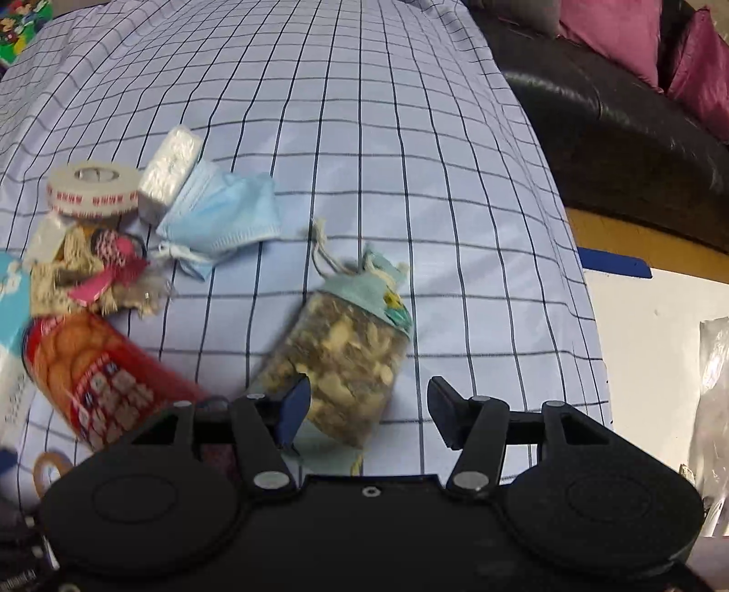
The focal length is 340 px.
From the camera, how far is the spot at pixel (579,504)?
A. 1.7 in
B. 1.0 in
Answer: A. 1.7 in
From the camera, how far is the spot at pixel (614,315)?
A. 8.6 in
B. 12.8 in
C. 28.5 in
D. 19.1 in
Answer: B. 12.8 in
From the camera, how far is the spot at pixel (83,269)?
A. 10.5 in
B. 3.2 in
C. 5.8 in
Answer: C. 5.8 in
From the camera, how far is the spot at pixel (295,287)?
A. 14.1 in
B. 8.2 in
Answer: B. 8.2 in
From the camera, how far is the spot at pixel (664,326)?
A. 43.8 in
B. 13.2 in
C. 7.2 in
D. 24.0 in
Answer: B. 13.2 in
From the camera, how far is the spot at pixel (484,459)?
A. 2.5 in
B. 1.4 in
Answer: A. 2.5 in
